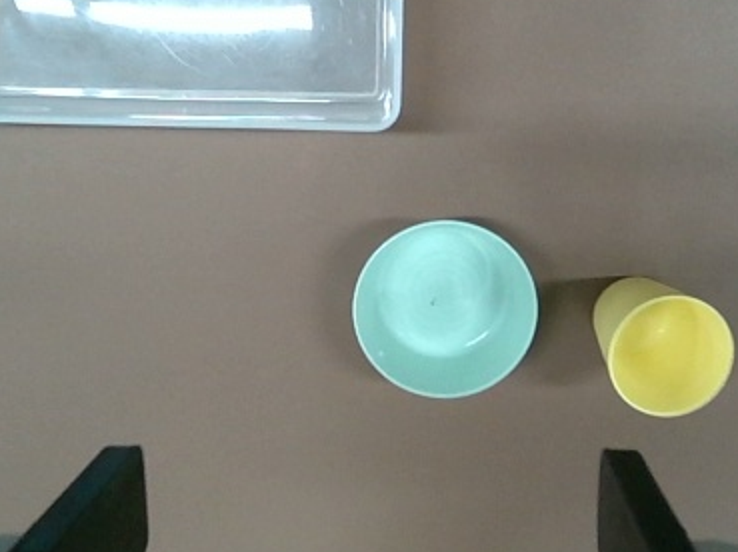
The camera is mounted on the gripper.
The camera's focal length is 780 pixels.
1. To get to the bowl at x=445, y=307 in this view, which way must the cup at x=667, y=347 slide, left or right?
Left
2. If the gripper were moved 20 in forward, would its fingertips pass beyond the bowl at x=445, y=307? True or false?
True
